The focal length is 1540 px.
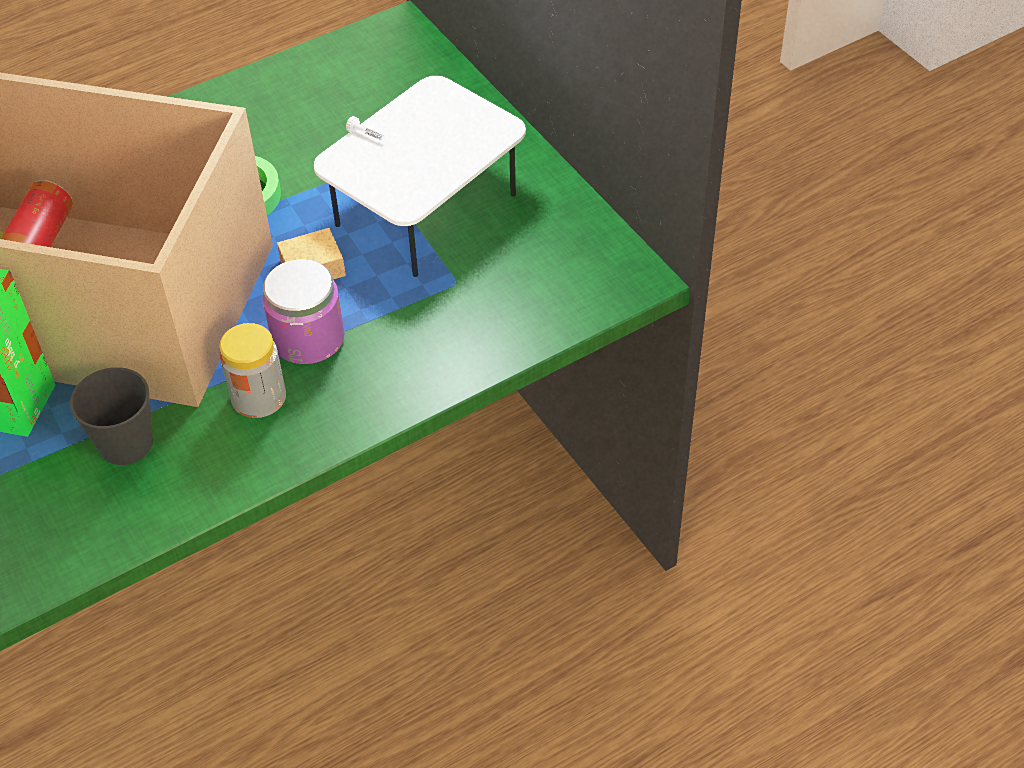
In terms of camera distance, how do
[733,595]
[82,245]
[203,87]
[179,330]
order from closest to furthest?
[179,330]
[82,245]
[203,87]
[733,595]

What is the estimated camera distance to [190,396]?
1.72 meters

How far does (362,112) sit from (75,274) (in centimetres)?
57.3

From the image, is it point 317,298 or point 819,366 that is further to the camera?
point 819,366

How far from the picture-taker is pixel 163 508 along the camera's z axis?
5.404 feet

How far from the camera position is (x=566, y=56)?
1850 mm

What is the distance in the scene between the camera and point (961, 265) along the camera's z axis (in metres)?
2.69

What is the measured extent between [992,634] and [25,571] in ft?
4.49

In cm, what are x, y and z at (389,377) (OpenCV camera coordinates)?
(-14.0, -0.7, 175.6)

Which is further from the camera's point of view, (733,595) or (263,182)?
(733,595)

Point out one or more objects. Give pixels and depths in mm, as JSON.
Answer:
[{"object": "bolt", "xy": [363, 129], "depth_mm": 1845}, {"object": "cup", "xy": [114, 406], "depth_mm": 1697}]

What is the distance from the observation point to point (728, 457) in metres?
2.44

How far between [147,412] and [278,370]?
0.486 feet

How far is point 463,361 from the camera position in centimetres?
176.9

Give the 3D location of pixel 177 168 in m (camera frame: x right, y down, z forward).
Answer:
(-0.394, -0.254, 1.810)

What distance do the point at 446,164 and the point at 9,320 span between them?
20.91 inches

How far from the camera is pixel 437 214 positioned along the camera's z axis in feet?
6.31

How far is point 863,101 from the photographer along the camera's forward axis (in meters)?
2.97
